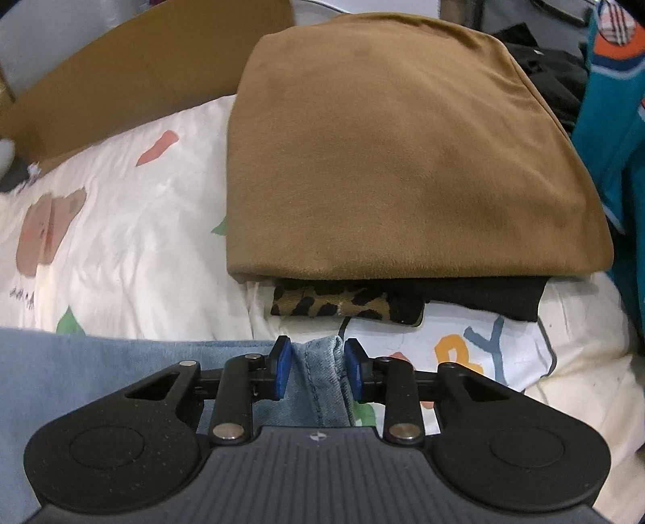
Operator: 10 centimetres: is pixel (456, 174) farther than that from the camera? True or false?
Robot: True
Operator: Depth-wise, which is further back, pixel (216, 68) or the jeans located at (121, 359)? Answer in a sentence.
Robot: The farther one is pixel (216, 68).
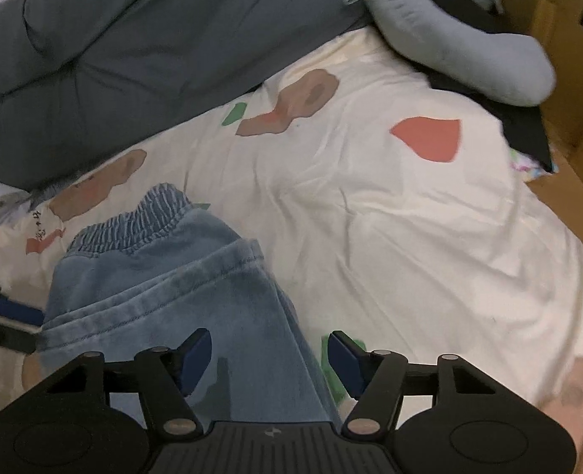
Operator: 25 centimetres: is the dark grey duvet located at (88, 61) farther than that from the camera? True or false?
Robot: True
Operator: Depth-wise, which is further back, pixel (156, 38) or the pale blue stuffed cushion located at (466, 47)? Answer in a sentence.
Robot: The farther one is pixel (156, 38).
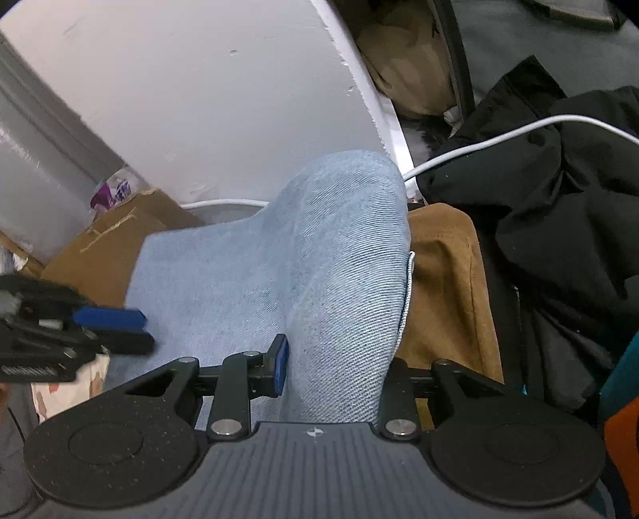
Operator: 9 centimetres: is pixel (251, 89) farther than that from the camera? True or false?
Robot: True
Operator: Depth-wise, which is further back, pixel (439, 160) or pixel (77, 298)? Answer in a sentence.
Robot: The farther one is pixel (439, 160).
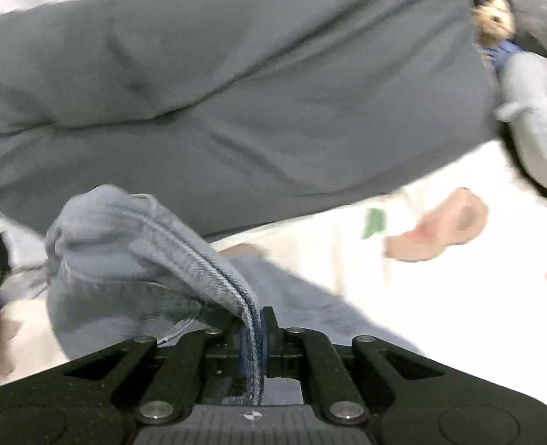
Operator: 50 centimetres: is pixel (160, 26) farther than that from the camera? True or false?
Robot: False
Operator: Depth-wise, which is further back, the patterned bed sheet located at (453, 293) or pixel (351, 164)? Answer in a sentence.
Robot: The farther one is pixel (351, 164).
